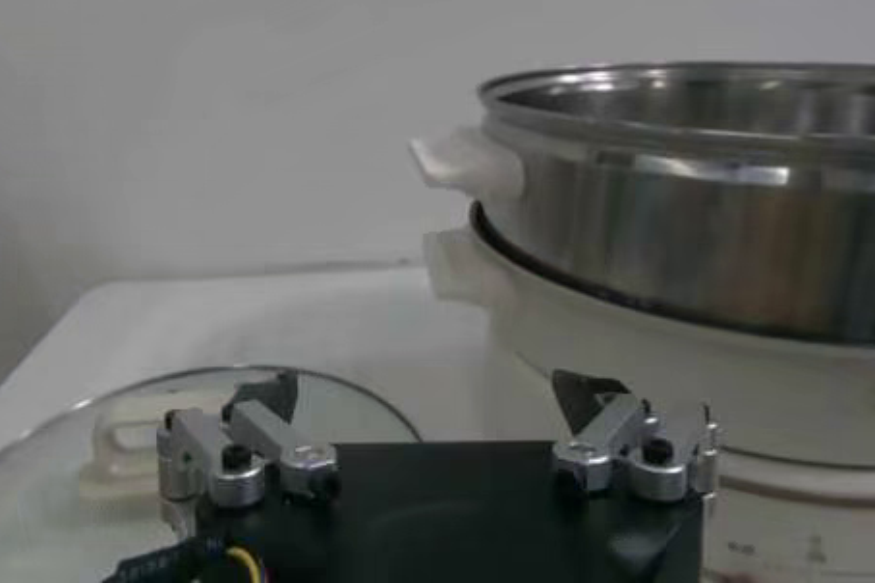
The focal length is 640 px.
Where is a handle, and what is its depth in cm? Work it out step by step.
Pixel: (468, 165)
Opposite edges: (416, 164), (520, 164)
Apparent size = 520 - 416 = 104 px
Actual size ≈ 4.9 cm
Distance = focal length · actual size / apparent size = 640 · 4.9 / 104 = 30.2 cm
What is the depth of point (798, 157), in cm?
20.5
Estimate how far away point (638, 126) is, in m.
0.231
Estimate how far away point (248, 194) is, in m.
0.652
